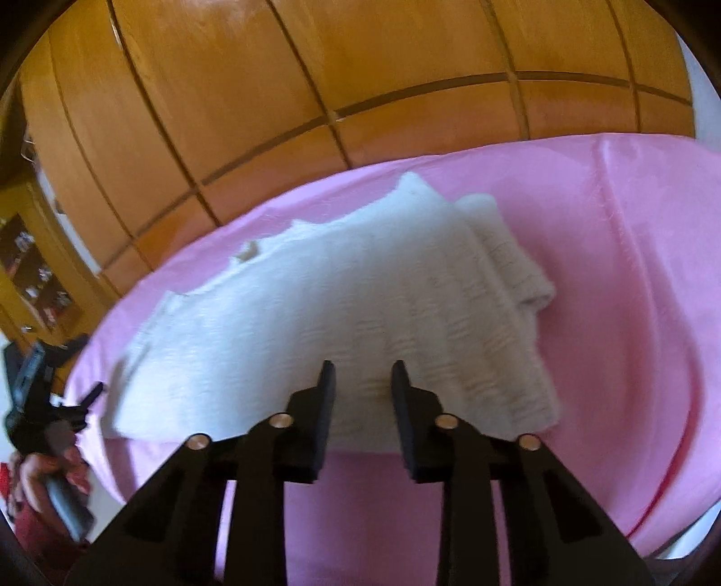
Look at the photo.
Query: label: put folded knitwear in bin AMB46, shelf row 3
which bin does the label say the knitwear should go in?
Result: bin AMB46
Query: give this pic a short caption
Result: white knit laid out in a bedroom
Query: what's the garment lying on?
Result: it's spread out on a pink cover, which looks like it's on a bed.
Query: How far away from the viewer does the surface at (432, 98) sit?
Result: 41.3 cm
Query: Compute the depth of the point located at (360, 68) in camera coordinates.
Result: 38.6 cm
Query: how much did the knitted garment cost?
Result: can't tell from the photo
